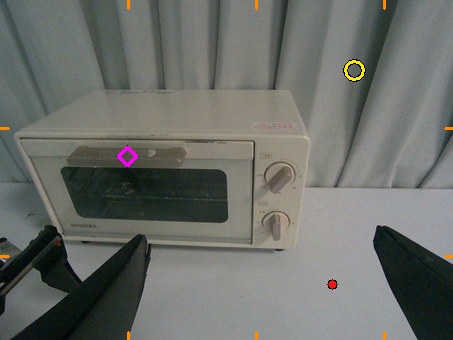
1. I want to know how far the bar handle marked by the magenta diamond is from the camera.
About 0.317 metres
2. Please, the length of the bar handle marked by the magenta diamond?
About 0.134 metres
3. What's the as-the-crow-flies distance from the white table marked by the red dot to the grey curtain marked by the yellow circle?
About 0.343 metres
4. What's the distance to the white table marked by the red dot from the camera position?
About 0.393 metres
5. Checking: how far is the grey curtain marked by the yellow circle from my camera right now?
About 0.468 metres
